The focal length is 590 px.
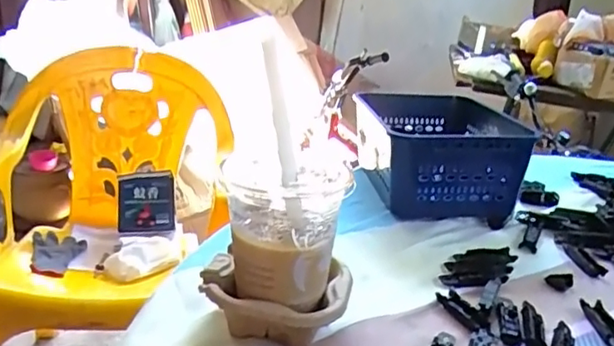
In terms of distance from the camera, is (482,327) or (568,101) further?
(568,101)

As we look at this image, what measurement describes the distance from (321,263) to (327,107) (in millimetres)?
1971

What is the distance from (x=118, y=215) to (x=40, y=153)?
1083mm

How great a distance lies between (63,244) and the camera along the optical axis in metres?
1.443

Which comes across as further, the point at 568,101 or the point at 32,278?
the point at 568,101

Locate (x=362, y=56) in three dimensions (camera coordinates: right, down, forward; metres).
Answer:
(0.212, -0.449, 2.250)

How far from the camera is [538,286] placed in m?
0.558

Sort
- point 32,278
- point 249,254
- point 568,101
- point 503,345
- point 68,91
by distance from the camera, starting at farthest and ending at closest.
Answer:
point 568,101, point 68,91, point 32,278, point 503,345, point 249,254

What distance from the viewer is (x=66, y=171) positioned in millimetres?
2431

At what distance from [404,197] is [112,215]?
1094 millimetres

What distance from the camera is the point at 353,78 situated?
92.79 inches

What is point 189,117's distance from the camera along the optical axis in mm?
1615

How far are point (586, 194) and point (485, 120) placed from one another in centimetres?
16.9

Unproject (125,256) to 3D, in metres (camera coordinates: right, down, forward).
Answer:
(-0.440, 0.202, 1.417)

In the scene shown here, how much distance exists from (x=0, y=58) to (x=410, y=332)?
8.220 ft

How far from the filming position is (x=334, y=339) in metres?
0.439

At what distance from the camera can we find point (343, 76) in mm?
2369

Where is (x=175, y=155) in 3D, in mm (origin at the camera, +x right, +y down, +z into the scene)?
(-374, -51, 1671)

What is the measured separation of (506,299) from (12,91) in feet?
8.461

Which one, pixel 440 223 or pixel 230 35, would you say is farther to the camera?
pixel 230 35

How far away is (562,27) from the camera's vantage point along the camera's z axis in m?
2.175

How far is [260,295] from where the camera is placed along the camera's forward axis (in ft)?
1.368

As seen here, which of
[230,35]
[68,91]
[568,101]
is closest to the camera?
[68,91]
